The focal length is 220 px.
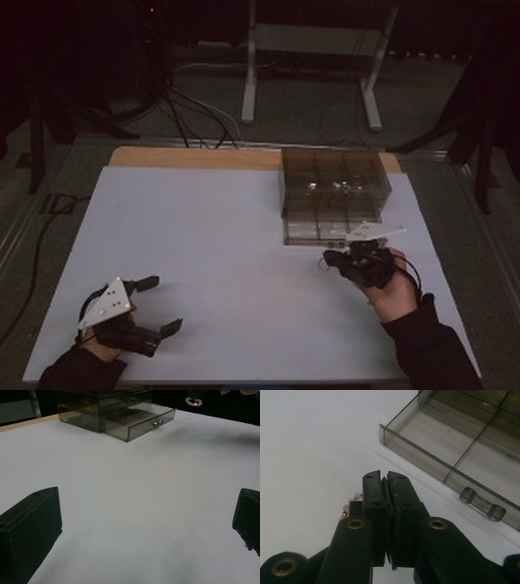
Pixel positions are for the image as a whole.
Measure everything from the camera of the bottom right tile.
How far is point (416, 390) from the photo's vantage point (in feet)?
0.91

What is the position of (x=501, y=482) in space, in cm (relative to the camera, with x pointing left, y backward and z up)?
(-10.4, -22.1, 0.5)

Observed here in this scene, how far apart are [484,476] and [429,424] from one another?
0.266 ft

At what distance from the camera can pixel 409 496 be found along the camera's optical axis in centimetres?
8.6

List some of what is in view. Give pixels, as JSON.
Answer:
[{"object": "small clear handle", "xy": [482, 504]}]

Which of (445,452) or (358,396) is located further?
(358,396)

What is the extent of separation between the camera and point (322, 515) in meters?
0.20

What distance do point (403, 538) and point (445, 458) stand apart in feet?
0.55

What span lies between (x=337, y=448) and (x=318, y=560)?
0.18 m

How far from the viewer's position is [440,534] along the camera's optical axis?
0.231 feet

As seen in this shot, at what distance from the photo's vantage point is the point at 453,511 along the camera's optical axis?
20.5 cm

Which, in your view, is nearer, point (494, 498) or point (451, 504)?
point (494, 498)

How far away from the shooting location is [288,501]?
0.658 ft

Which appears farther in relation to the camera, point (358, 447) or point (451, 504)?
point (358, 447)

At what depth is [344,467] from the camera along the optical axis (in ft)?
0.72

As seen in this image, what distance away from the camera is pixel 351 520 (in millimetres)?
73

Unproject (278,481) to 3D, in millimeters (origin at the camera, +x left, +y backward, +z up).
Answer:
(113, -210, 5)

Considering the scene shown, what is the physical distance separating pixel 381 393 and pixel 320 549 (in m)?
0.20
